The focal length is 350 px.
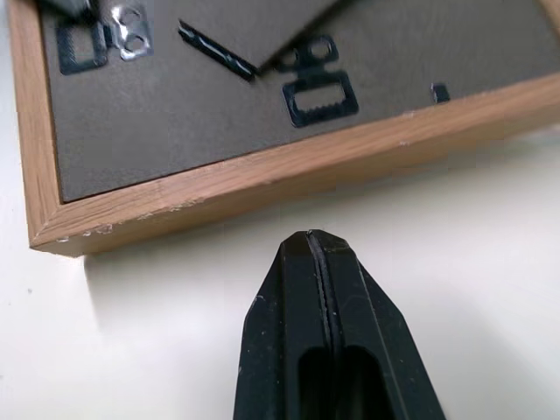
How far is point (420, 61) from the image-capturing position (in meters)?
0.12

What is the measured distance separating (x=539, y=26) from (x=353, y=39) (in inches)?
2.73

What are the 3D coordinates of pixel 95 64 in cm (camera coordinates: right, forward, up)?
(-6.6, 12.6, 5.4)

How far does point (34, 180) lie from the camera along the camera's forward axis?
11.1 cm

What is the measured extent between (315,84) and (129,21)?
0.249 feet

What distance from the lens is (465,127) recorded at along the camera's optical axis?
0.12 meters

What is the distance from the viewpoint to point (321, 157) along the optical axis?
0.11m

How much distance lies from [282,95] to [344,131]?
0.03m

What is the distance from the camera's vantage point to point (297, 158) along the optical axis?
11.2 centimetres

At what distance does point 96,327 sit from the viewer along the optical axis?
0.12 meters

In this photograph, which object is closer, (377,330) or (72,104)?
(377,330)

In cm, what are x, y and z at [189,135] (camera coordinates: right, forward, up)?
(-2.9, 11.7, 2.5)

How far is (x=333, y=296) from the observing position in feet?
0.22

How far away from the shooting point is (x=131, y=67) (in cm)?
12.6

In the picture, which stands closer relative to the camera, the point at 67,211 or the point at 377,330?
the point at 377,330

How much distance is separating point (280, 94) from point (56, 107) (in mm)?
79

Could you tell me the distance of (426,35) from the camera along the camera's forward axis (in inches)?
5.07

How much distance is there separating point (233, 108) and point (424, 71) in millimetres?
70

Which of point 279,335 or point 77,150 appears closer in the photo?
point 279,335

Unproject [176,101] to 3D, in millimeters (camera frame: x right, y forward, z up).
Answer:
(-35, 122, 39)
